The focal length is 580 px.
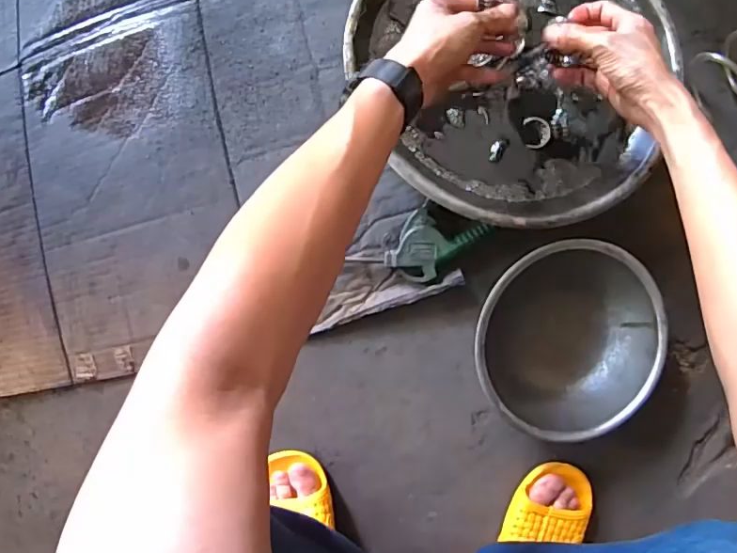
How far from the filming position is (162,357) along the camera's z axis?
237mm

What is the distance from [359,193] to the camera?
0.33 metres

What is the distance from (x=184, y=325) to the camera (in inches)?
9.62

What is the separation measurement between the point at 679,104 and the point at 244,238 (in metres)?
0.30

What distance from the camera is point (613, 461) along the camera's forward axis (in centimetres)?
57.3

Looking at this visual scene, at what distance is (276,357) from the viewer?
0.27 m

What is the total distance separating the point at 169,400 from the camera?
0.23 meters

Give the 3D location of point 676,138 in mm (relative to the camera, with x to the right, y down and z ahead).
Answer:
(214, -90, 351)

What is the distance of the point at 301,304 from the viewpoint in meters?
0.28

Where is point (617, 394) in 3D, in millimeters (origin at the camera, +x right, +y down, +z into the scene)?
(247, 126, 538)

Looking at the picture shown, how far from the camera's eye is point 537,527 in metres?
0.55

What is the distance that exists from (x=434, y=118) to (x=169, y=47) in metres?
0.30

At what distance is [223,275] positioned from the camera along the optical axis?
0.26 metres

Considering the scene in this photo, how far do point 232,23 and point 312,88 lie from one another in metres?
0.12

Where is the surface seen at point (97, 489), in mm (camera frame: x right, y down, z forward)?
(-107, 89, 202)

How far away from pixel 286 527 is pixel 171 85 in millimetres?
471
